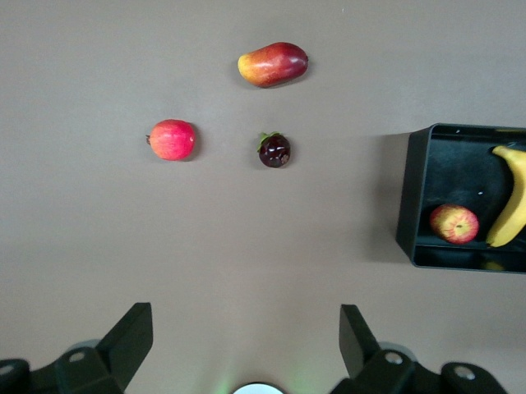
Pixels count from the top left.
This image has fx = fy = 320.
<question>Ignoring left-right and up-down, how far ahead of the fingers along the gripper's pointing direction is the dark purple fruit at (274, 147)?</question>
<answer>about 16.3 inches</answer>
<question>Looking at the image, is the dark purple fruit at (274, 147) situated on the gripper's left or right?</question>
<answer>right</answer>
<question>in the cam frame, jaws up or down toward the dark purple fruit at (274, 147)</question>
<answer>up</answer>
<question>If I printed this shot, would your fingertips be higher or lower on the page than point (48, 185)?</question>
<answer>lower</answer>
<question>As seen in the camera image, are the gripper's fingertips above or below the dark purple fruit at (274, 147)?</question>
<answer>below</answer>
